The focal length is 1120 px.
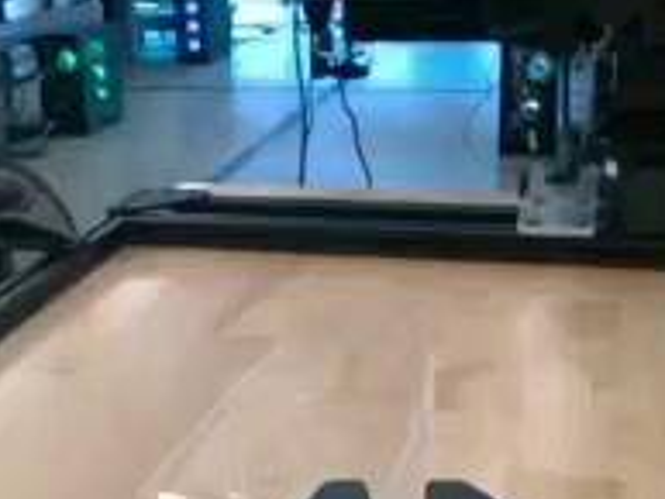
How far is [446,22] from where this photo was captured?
1172 mm

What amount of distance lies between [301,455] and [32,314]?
257 millimetres

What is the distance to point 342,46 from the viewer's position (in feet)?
4.135

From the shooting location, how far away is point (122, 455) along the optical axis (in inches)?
20.07

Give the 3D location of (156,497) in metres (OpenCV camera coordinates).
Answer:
(-0.076, 0.107, 0.474)

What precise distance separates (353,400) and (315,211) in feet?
0.990

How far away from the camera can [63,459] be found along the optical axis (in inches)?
19.98

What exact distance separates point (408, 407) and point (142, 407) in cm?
13.3

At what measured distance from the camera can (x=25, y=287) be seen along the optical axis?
694 mm

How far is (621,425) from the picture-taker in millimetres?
527

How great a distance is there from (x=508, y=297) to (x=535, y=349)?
0.077m

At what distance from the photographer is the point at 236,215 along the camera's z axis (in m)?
0.837

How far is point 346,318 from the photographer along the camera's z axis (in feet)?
2.183

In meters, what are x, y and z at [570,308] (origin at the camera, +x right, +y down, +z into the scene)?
(0.140, 0.036, 0.672)

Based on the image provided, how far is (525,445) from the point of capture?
0.510m

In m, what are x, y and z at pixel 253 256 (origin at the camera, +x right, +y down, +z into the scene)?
(-0.057, 0.006, 0.788)
